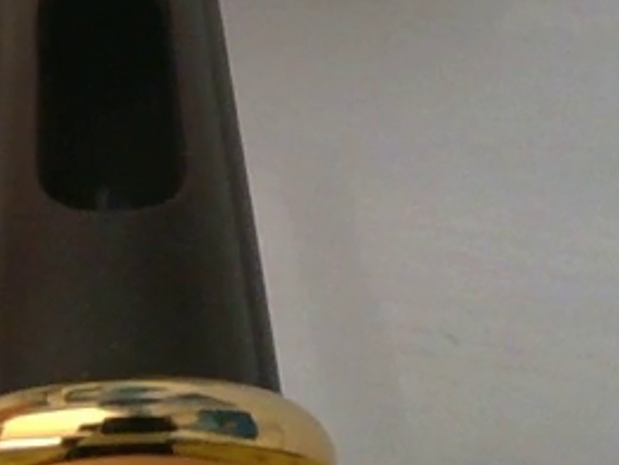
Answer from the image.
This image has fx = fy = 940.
point (32, 236) or point (366, 209) nearer to camera
Answer in a sentence. When point (32, 236) and point (366, 209) are compared by distance to the camera, the closer is point (32, 236).
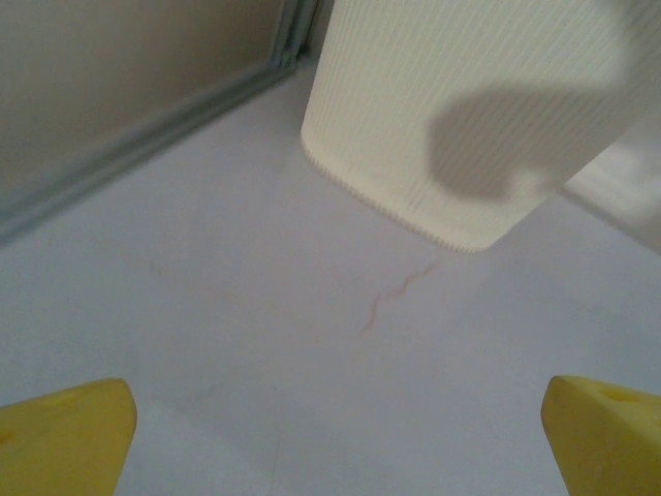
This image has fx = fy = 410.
point (457, 62) or point (546, 355) nearer to camera
Answer in a sentence. When point (457, 62) and point (546, 355) are compared by distance to the camera, the closer is point (457, 62).
